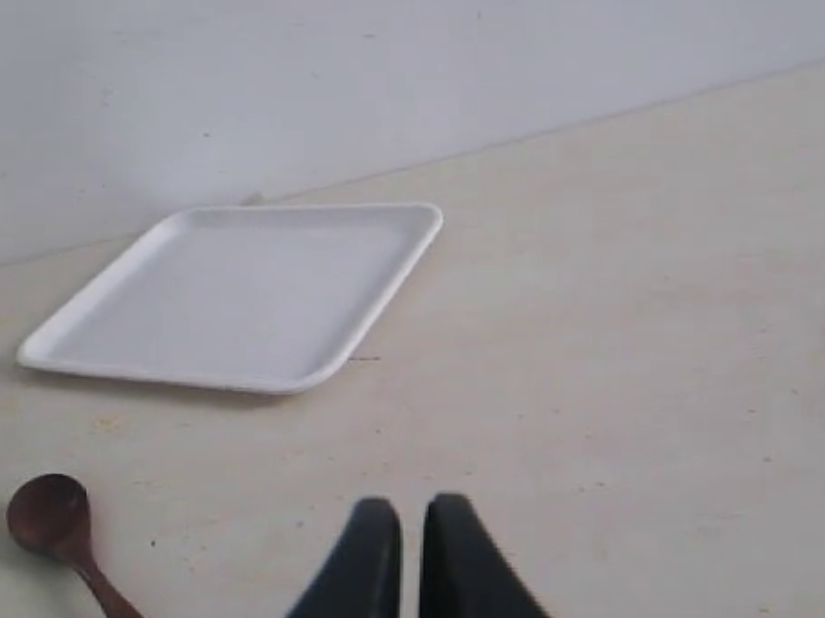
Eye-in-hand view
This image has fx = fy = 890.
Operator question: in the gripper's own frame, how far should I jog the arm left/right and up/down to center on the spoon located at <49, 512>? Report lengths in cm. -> 18.1 cm to the left / 17.5 cm down
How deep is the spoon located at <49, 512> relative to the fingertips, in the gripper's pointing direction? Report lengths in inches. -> 11.4 in
